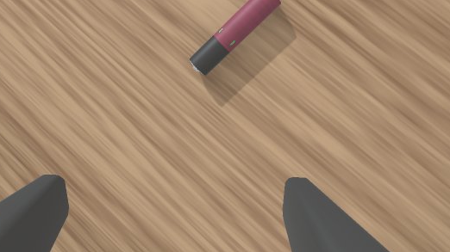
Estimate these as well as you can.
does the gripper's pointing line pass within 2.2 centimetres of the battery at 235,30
no

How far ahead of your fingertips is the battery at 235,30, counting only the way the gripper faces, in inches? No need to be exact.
Looks like 2 inches.

